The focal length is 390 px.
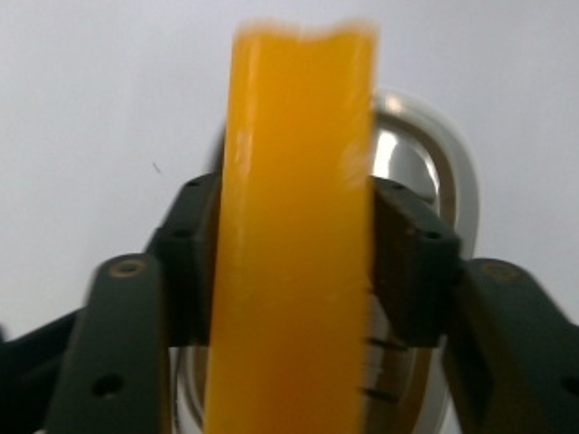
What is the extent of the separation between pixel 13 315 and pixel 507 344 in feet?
0.651

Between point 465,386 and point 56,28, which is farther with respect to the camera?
point 56,28

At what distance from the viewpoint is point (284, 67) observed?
76 millimetres

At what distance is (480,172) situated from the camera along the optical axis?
0.179 meters

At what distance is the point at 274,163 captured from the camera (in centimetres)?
7.5

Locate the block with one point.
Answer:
(294, 237)

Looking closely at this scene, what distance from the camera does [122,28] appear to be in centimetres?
18.9

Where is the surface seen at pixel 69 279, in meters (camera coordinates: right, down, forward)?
(-0.102, 0.029, 0.175)

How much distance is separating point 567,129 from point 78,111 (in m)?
0.227

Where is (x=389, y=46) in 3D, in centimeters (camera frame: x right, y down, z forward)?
(4.7, -8.0, 18.6)

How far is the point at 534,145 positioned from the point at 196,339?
0.566ft

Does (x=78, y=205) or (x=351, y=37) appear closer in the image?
(x=351, y=37)

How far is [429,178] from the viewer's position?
0.586 feet

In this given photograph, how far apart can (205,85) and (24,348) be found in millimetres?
151

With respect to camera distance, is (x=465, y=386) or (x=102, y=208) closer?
(x=465, y=386)

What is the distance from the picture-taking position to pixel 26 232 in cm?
17.8

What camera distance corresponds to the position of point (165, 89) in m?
0.186

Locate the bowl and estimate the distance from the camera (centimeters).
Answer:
(427, 163), 18.0 centimeters

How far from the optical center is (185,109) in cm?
18.5
